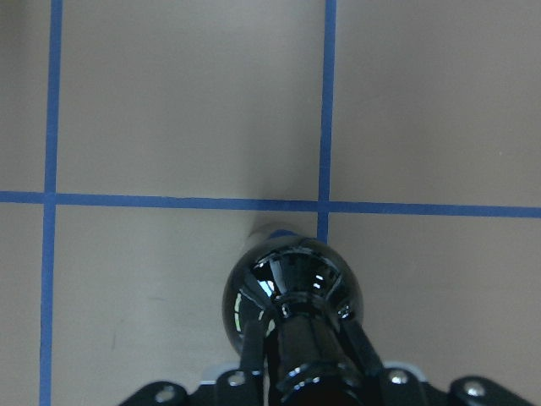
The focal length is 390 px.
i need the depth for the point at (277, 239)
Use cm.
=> The distance from the camera to the point at (277, 239) is 20.7 cm.
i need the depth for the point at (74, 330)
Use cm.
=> The distance from the camera to the point at (74, 330) is 34.2 cm.
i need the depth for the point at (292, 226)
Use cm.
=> The distance from the camera to the point at (292, 226) is 34.8 cm.
